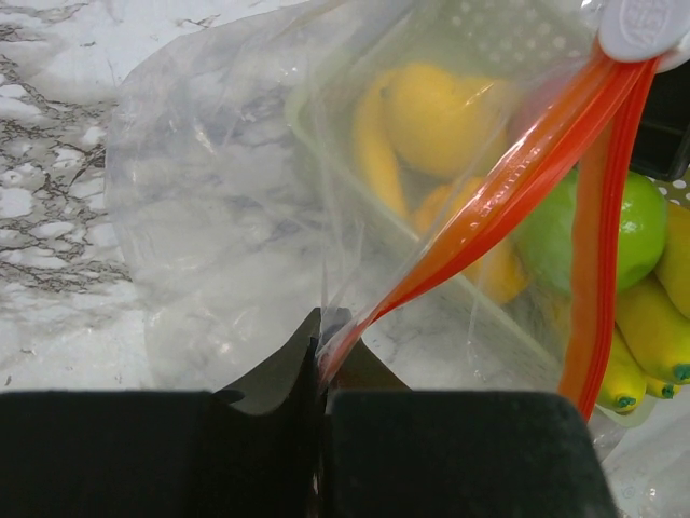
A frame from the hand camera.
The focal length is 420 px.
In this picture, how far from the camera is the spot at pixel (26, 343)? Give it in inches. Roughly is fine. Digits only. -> 11
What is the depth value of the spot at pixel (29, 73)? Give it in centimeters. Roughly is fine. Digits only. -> 30
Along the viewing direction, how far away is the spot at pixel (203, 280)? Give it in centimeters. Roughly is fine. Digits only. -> 30
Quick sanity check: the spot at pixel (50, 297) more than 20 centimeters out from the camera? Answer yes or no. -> Yes.
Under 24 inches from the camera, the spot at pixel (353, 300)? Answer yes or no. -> Yes.
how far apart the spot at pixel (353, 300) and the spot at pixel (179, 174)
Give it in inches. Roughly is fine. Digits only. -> 6
